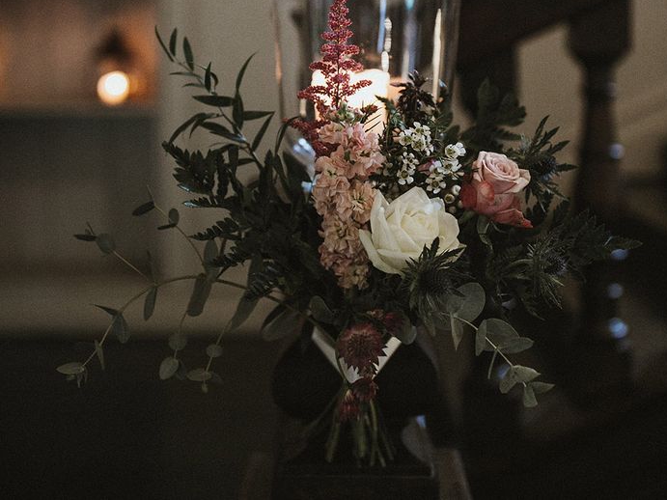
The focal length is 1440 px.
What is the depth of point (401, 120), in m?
1.216
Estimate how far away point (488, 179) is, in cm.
118.9
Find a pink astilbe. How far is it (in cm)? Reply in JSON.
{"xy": [333, 69], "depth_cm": 121.6}
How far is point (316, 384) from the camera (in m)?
1.322
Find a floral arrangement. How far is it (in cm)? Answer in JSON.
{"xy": [367, 230], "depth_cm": 120.6}
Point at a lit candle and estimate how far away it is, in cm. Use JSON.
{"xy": [367, 94], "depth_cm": 126.4}
